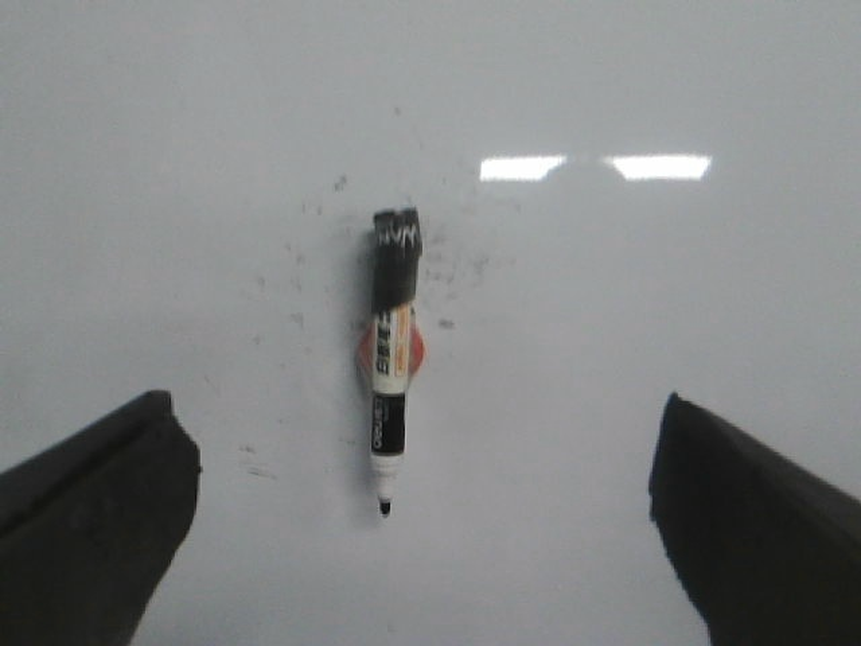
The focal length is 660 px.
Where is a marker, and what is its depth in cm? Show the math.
Position in the image: (393, 346)
Endpoints: (362, 362), (420, 362)
Span in pixels = 420 - 362 = 58 px
Physical span ≈ 2.6 cm
Depth = focal length * physical span / span in pixels = 660 * 2.6 / 58 = 29.6 cm
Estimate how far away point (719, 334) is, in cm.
30.9
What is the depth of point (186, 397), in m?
0.314
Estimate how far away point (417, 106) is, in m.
0.293
